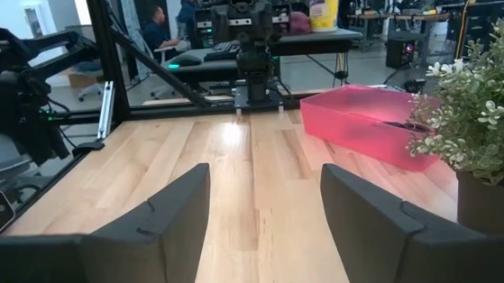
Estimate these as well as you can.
### Based on this wrist cam shot, is the small potted plant at 476,111 left of where the TCP is now? (Y/N)
N.

### Would the gripper still be short of the small potted plant at 476,111 after advancing 2 inches in the direction it points? (Y/N)
Y.

